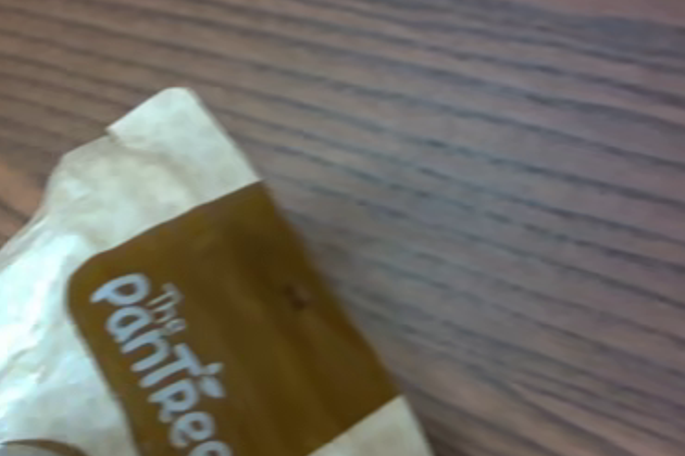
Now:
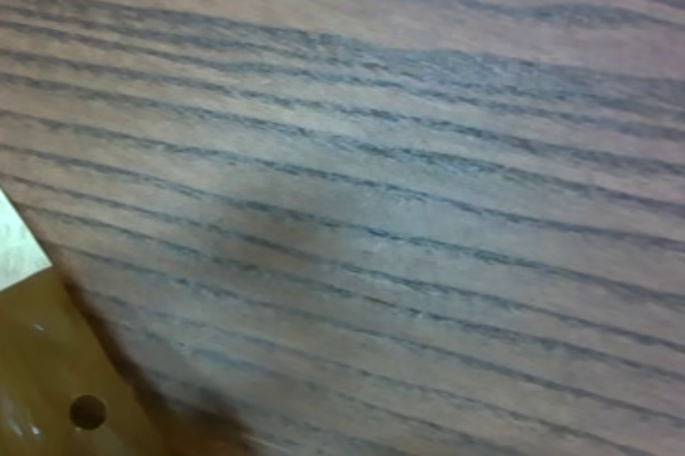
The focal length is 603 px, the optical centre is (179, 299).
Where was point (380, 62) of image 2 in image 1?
[550, 25]
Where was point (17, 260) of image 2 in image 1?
[232, 174]
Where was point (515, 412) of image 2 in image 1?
[647, 326]
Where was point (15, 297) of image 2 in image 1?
[234, 202]
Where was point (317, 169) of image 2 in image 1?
[488, 114]
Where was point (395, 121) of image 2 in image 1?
[561, 76]
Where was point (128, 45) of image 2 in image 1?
[330, 3]
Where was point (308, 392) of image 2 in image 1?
[465, 301]
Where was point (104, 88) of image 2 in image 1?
[306, 38]
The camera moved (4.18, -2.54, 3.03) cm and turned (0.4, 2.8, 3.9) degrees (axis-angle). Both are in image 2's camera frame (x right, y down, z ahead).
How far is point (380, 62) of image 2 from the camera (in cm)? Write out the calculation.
Same point in image 1: (550, 25)
Lens distortion: small
Without the rotation = (550, 25) rotated by (-0.4, -2.8, -3.9) degrees = (491, 15)
Disparity in x = 491 - 380 = 111 px
Pixels from centre = 491 - 179 = 312 px
Depth = (focal length × move right - pixels from centre × move ahead) / disparity = (603 × 4.18 - 312 × 3.03) / 111 = (2520.54 - 945.36) / 111 = 1575.18 / 111 = 14.2 cm
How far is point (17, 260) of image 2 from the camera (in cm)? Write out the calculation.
Same point in image 1: (232, 174)
Lens distortion: small
Without the rotation = (232, 174) rotated by (-0.4, -2.8, -3.9) degrees = (194, 176)
Disparity in x = 194 - 17 = 177 px
Pixels from centre = 194 - 179 = 15 px
Depth = (focal length × move right - pixels from centre × move ahead) / disparity = (603 × 4.18 - 15 × 3.03) / 177 = (2520.54 - 45.45) / 177 = 2475.09 / 177 = 14.0 cm
